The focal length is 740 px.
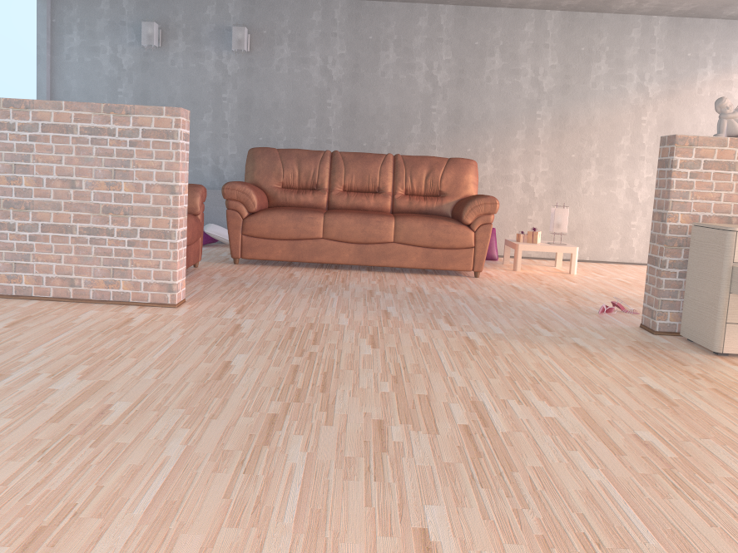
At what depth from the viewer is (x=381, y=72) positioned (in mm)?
7331

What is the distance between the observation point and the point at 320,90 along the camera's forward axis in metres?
7.35

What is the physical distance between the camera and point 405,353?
323 centimetres

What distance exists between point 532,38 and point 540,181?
141cm

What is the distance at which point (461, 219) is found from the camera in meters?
5.82

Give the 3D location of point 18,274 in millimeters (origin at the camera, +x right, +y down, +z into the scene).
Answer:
(-1872, -9, 3902)

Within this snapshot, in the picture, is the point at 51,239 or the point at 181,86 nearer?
the point at 51,239

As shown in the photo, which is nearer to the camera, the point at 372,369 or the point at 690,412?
the point at 690,412

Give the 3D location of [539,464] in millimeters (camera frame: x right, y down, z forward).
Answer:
(467, 515, 2041)

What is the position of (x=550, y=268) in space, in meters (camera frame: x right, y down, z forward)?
(1.68, -0.08, 6.87)

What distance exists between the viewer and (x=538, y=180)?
750cm

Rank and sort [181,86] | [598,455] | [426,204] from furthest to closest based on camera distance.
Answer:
[181,86], [426,204], [598,455]

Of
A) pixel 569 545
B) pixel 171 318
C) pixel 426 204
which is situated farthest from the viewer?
pixel 426 204

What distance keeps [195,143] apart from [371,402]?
5.51 meters

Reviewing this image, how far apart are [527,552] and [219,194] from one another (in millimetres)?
6196

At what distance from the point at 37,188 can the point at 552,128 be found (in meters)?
5.17

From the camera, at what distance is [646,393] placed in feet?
9.24

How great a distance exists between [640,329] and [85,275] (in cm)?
303

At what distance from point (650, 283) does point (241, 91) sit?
186 inches

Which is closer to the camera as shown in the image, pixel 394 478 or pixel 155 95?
pixel 394 478

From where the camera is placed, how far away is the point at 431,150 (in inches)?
293

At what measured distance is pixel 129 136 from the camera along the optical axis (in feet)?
12.5

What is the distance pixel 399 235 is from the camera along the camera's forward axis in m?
5.80
